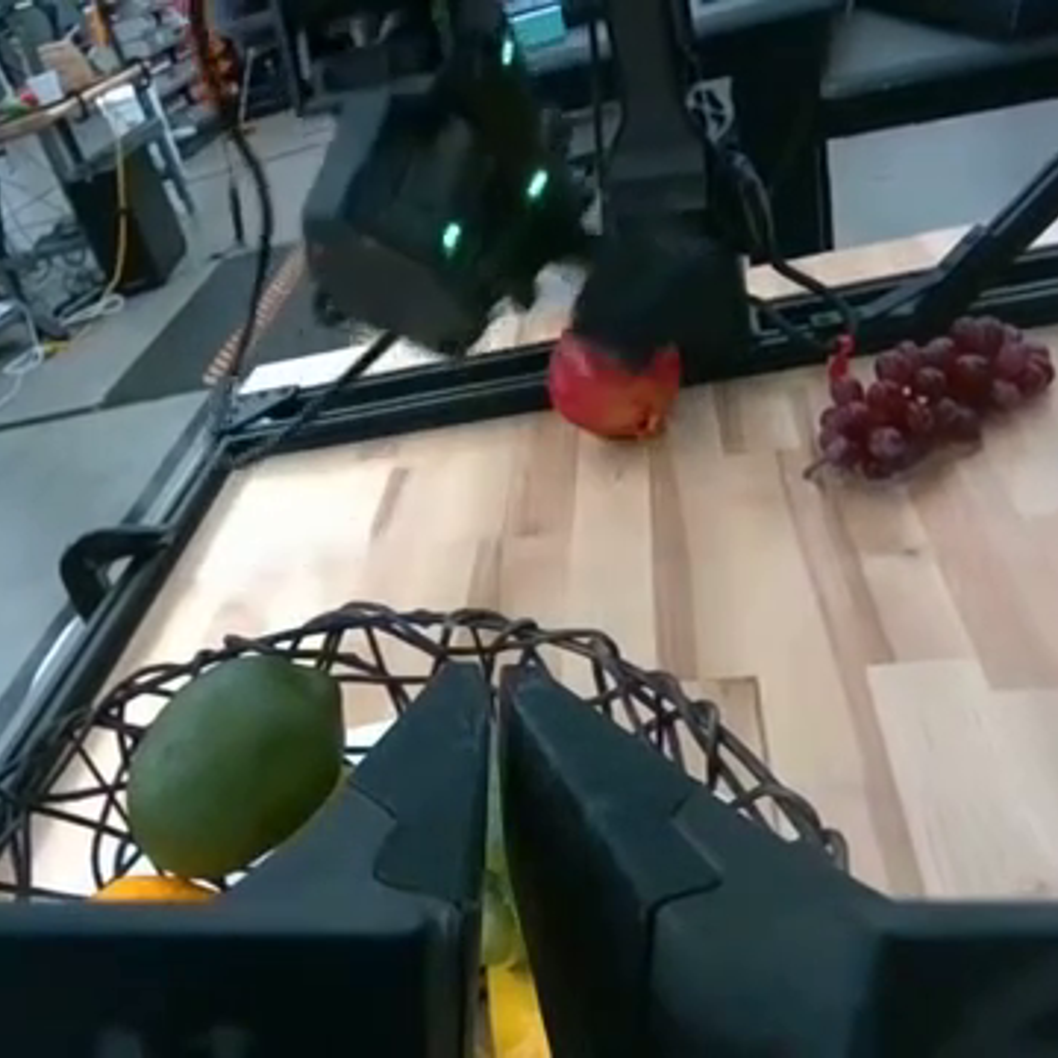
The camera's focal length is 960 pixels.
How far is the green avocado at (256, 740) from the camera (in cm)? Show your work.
Real span ≈ 8.3 cm
Edges: (144, 853), (323, 674)
Span in pixels = √((323 − 144)² + (853 − 674)²) = 253 px
Depth = focal length × real span ÷ span in pixels = 960 × 8.3 ÷ 253 = 31.5 cm
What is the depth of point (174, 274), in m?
4.541
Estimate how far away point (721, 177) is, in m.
0.553
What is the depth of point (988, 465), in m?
0.484
